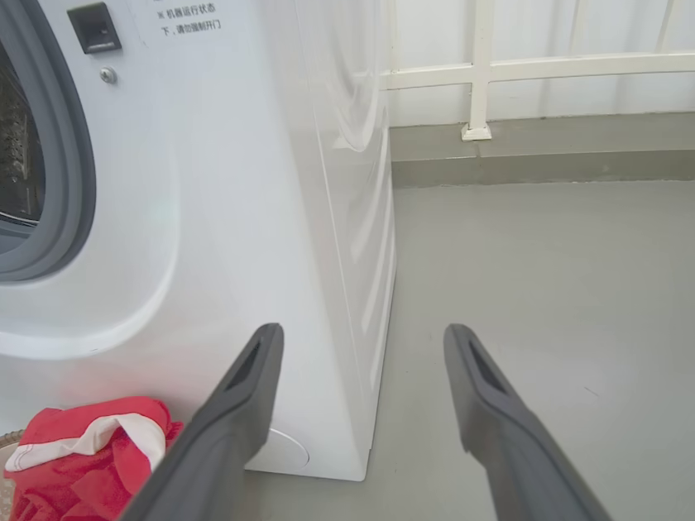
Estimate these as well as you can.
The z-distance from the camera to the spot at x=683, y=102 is 1090 millimeters.
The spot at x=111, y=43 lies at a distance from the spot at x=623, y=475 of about 606 millimeters.
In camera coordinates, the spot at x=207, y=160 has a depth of 234 millimeters.
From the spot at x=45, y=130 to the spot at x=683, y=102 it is 1409 millimeters.
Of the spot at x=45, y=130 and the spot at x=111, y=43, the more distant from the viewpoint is the spot at x=45, y=130.
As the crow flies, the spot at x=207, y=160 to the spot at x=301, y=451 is 316 millimeters.
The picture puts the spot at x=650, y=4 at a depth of 951 millimeters.
